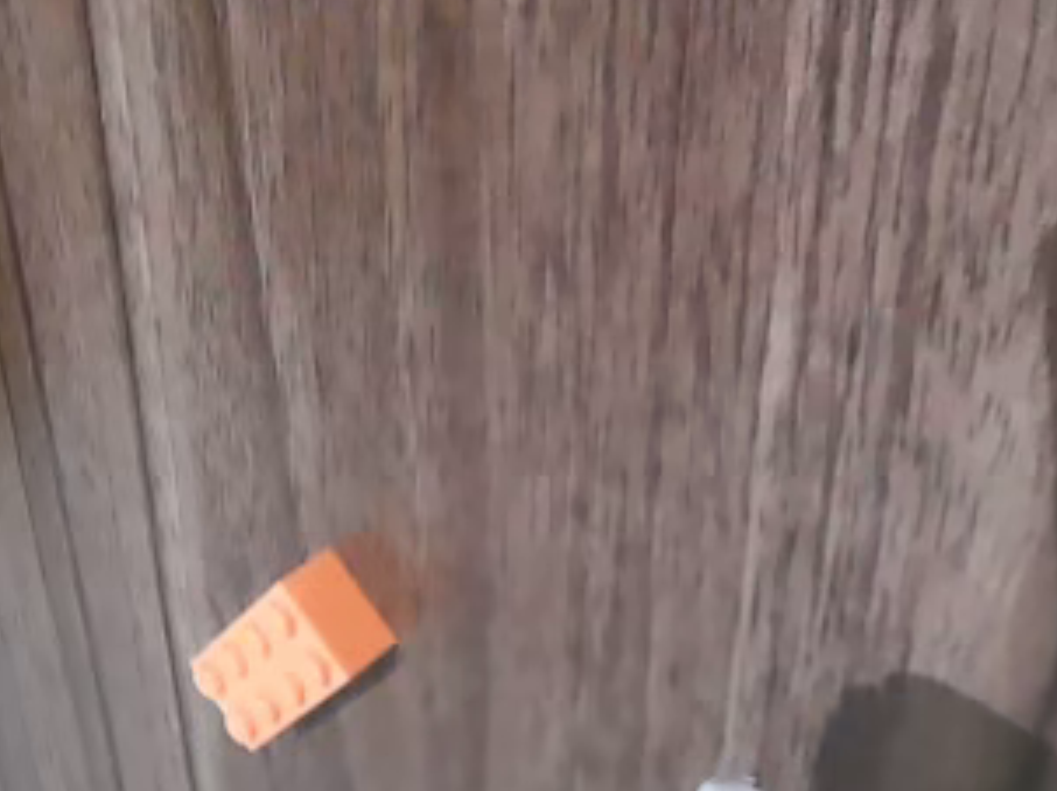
Question: will need to grip the block, how wide is it
Report lengths in m. Return JSON.
Answer: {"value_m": 0.017}

Question: Distance of the block from the lens? Report lengths in m. Return JSON.
Answer: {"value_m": 0.171}

